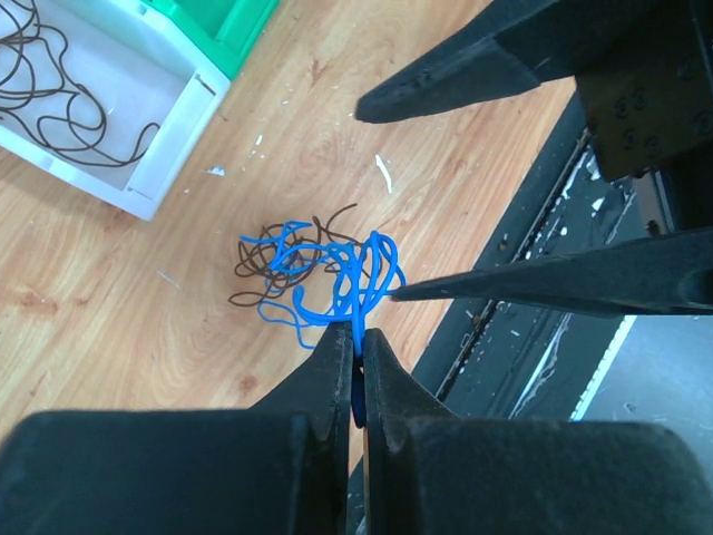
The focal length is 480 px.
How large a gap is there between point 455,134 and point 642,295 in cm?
34.1

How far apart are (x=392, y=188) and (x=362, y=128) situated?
5.6cm

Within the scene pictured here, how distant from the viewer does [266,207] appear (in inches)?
15.45

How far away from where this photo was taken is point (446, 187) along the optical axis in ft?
1.38

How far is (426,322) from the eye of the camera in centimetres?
41.8

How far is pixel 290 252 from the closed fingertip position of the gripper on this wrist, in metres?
0.25

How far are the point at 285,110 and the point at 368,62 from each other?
0.269 ft

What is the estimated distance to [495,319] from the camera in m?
0.43

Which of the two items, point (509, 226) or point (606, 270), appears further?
point (509, 226)

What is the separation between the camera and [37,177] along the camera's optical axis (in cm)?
36.1

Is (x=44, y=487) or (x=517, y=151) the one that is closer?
(x=44, y=487)

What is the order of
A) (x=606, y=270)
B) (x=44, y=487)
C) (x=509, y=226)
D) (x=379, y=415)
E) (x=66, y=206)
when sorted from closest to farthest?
(x=44, y=487) < (x=379, y=415) < (x=606, y=270) < (x=66, y=206) < (x=509, y=226)

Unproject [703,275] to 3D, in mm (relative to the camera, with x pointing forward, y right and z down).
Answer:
(99, 73, 2)

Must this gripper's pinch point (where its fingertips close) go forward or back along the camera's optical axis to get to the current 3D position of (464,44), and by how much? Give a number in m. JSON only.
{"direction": "back", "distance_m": 0.023}

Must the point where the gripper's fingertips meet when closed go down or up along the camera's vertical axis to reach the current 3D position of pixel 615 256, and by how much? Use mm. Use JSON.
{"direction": "up", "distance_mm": 22}

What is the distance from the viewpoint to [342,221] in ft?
1.33

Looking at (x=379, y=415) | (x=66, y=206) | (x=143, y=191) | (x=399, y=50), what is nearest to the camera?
(x=379, y=415)

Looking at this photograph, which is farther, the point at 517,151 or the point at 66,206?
the point at 517,151

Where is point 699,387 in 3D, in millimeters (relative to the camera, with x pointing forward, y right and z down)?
(468, 340, 119)

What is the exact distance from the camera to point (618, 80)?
14.5 cm

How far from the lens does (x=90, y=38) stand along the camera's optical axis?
363mm

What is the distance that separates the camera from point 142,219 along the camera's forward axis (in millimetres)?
375

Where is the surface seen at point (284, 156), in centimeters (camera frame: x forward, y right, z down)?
(39.5, -5.9, -9.0)

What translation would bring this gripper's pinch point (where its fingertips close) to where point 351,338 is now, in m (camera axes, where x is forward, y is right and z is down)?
(-0.022, -0.002, -0.001)

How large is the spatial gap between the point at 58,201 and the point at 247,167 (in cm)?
14.4

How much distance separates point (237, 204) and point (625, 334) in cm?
37.5

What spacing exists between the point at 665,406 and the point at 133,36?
1.838 feet
